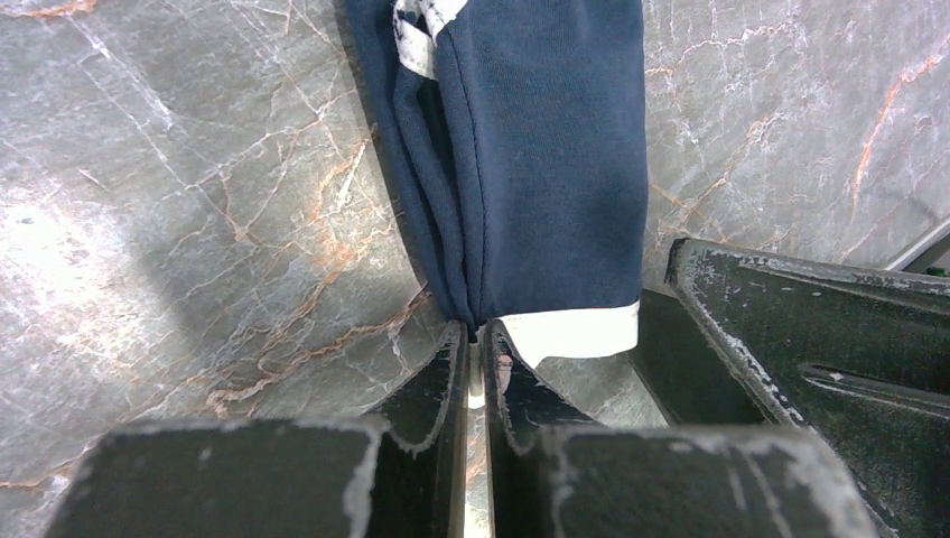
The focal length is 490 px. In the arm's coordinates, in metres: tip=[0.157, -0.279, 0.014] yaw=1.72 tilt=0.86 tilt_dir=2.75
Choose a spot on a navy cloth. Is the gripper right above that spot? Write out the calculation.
Navy cloth: pixel (512, 135)
Going straight down, the gripper lands at: (466, 325)
Offset right in the image ~ 0.008 m
Offset up in the image ~ 0.058 m
Image right, in the arm's axes = (cos(yaw), sin(yaw)) = (cos(1.72), sin(1.72)) = (-0.149, 0.989)
Image up, in the arm's axes = (-sin(yaw), cos(yaw)) = (-0.989, -0.149)
Move = offset right * image right + offset up * image up = 0.008 * (-0.149, 0.989) + 0.058 * (-0.989, -0.149) = (-0.059, -0.001) m
Goal = tip + move = (0.157, -0.279) + (-0.059, -0.001) = (0.098, -0.280) m
Length of the move = sqrt((-0.059)**2 + (-0.001)**2) = 0.059 m
Lined up (within 0.02 m)? 0.059 >= 0.02, so no
